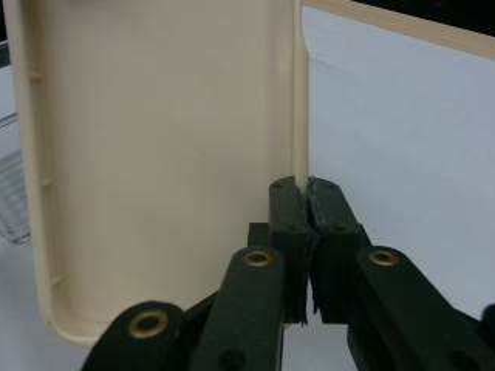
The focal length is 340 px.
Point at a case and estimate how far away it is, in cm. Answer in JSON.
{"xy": [161, 82], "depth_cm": 14.0}
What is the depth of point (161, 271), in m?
0.15
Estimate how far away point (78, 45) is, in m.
0.14
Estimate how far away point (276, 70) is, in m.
0.14
